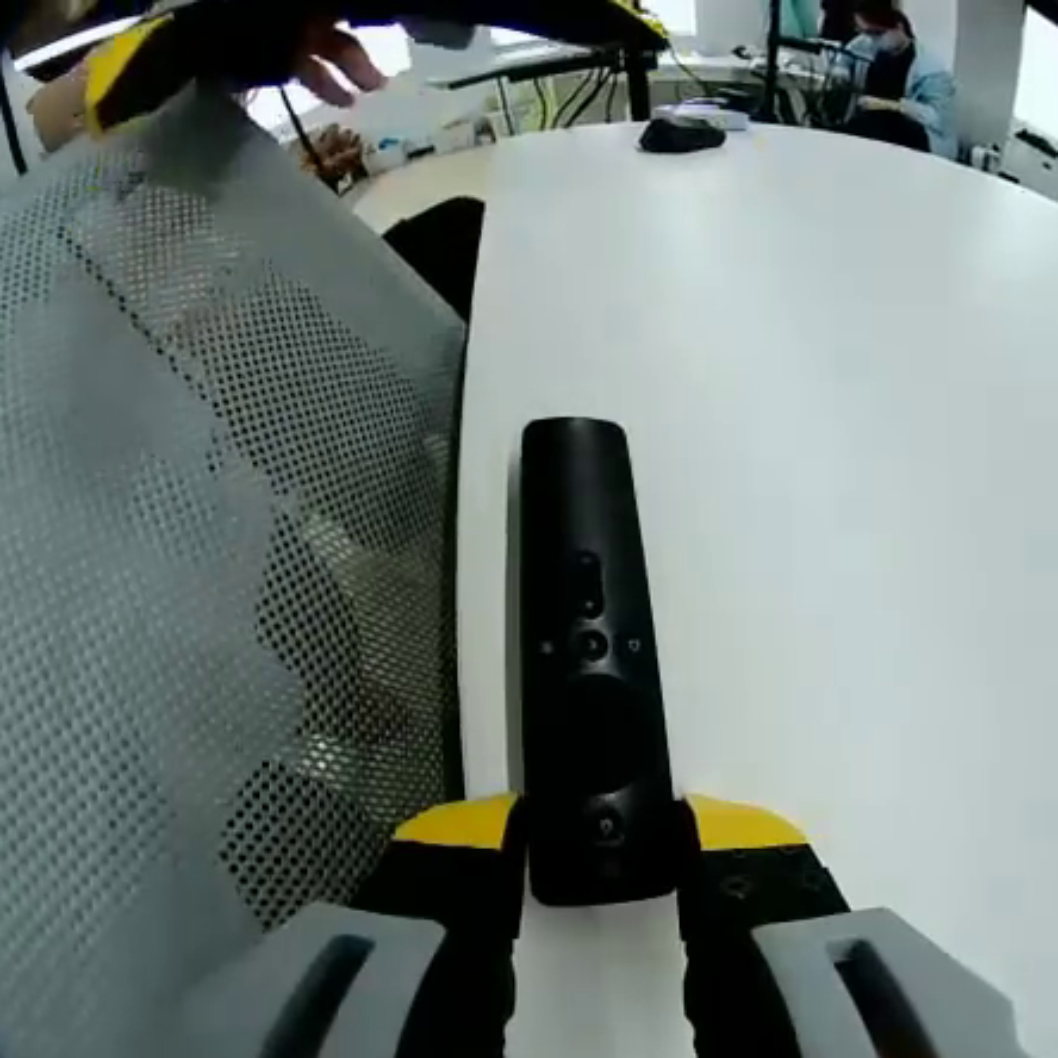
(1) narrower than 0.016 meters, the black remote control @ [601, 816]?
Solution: no
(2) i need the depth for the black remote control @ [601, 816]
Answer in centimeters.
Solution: 12.2 centimeters
